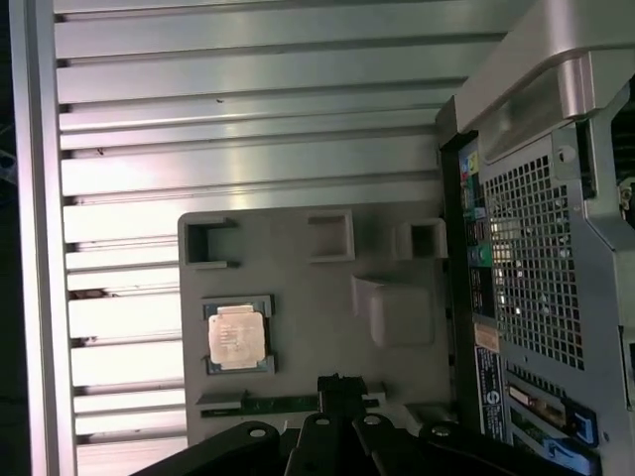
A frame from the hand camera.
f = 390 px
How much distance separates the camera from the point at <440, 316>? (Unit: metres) approximately 0.327 metres
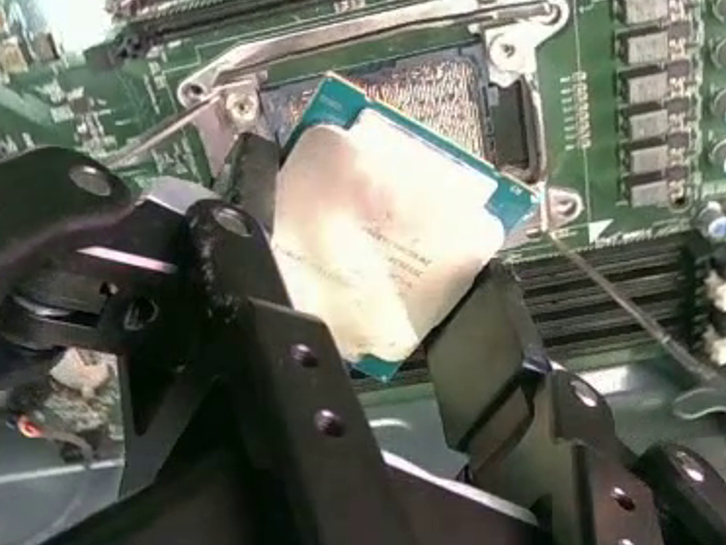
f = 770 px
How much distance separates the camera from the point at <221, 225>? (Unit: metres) approximately 0.111 metres
